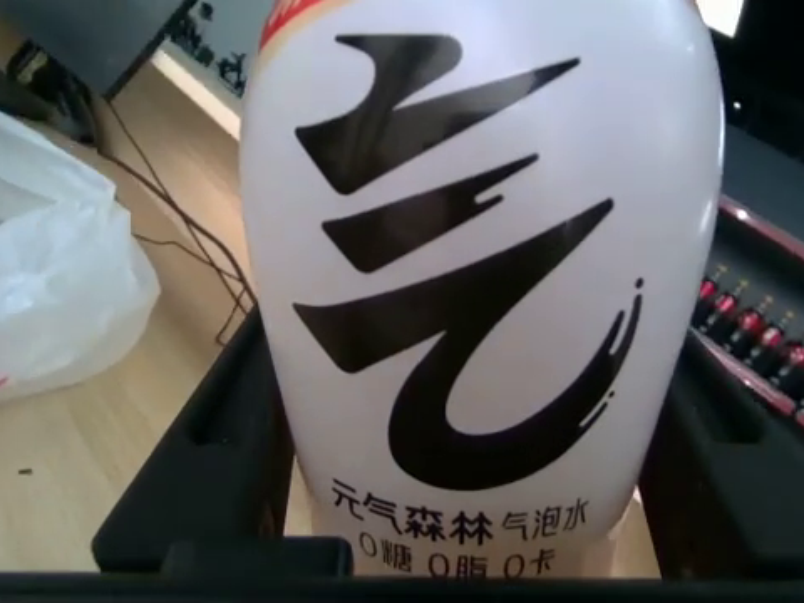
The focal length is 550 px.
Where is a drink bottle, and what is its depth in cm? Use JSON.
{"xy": [478, 252], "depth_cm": 6.3}
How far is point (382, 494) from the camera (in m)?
0.08
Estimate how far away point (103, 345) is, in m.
0.31
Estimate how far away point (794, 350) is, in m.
1.51
